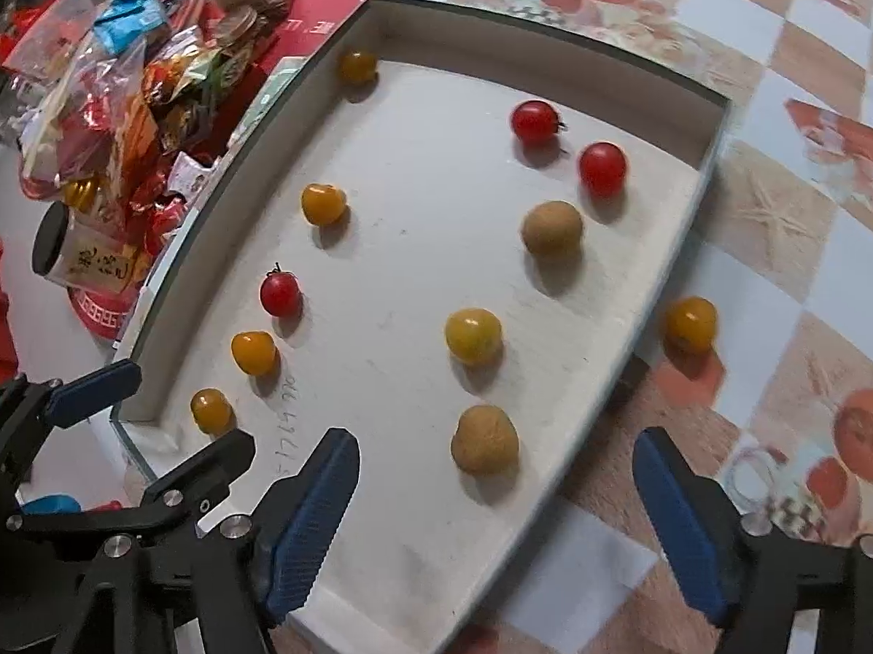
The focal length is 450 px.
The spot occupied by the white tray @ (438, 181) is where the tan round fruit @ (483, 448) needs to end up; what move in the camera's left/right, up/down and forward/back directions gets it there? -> 23 millimetres to the left, 112 millimetres up and 50 millimetres forward
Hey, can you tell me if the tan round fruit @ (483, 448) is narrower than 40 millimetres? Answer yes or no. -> Yes
